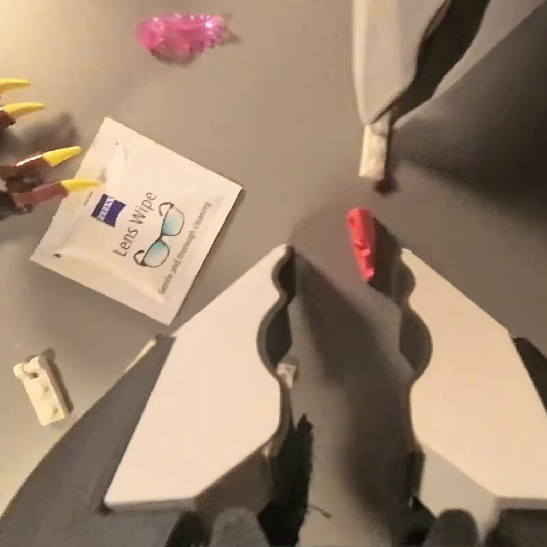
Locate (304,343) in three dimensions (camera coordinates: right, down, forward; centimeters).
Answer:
(1.3, 2.7, 15.6)

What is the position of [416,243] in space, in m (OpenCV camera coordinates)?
(0.055, -0.011, 0.153)

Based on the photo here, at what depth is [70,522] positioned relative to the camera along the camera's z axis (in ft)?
0.211

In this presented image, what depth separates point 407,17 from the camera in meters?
0.106

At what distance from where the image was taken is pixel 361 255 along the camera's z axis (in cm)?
14.7

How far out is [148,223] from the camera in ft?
0.518

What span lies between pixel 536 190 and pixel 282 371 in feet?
0.390

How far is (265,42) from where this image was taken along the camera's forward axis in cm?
15.8

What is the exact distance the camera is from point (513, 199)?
150 mm

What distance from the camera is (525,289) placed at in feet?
0.488

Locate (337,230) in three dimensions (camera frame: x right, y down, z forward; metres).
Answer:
(0.026, -0.015, 0.155)

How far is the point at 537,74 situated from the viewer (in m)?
0.150

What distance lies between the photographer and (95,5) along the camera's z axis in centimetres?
16.2
